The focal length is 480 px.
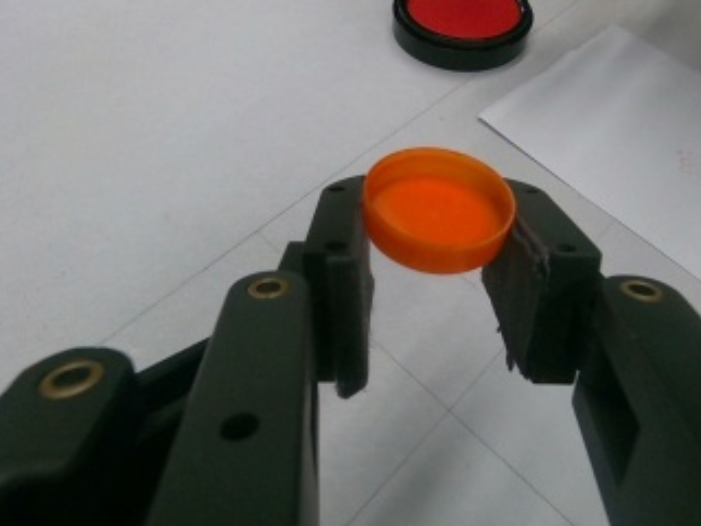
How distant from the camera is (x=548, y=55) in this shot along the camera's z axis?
22.6 cm

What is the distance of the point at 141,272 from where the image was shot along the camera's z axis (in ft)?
0.559

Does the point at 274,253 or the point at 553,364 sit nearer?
the point at 553,364

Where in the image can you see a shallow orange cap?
(437, 207)

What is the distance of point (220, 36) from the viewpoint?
0.792ft

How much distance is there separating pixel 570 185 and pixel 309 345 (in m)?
0.153

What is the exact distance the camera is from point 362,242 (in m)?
0.094

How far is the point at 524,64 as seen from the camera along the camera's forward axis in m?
0.222

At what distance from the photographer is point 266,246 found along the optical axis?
17.4 centimetres

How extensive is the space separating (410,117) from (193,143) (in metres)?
0.092

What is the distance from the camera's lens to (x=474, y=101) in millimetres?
210

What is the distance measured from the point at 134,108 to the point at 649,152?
22.2 cm

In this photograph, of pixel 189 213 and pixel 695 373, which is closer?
pixel 695 373

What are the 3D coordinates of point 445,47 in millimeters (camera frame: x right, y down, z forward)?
(44, -98, 213)

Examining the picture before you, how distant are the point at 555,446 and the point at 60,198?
194 mm

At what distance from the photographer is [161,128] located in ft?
0.682

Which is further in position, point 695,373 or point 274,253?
point 274,253

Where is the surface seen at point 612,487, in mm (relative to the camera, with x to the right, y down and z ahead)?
(39, 34, 67)
